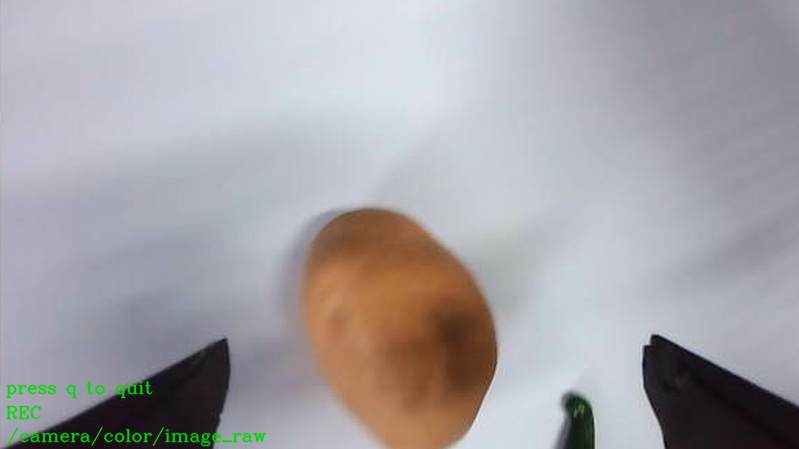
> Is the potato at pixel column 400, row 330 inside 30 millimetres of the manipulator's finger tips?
no
